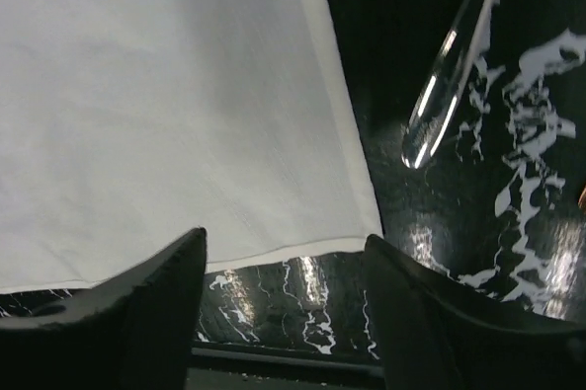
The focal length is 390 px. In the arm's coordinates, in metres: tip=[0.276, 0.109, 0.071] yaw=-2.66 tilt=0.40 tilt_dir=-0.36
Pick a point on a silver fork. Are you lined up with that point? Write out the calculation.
Silver fork: at (446, 72)
Where the gripper would land: (314, 166)
Offset right in the picture: about 0.053 m
Offset up in the picture: about 0.054 m
Picture right, in the arm's axes = (cos(yaw), sin(yaw)) = (cos(-2.66), sin(-2.66)) = (-0.886, -0.463)
Picture up, in the arm's axes = (-sin(yaw), cos(yaw)) = (0.463, -0.886)
Move = offset right * picture right + offset up * picture up = 0.053 * (-0.886, -0.463) + 0.054 * (0.463, -0.886) = (-0.022, -0.072) m
Target = tip + move = (0.276, 0.109) + (-0.022, -0.072) = (0.254, 0.037) m
Length of the move = sqrt((-0.022)^2 + (-0.072)^2) = 0.075 m
Lined up (within 0.02 m)? 0.075 >= 0.02, so no
